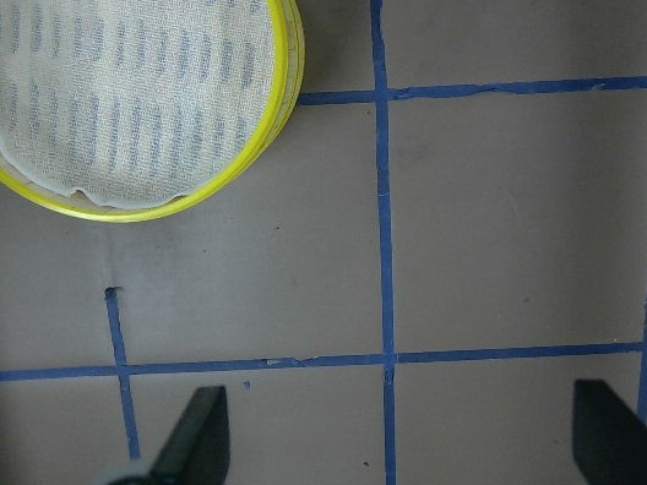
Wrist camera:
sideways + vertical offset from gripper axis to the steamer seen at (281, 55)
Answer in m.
Left: 0.057 meters, up: 0.120 meters
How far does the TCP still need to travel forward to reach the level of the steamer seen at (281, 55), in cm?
19.2 centimeters
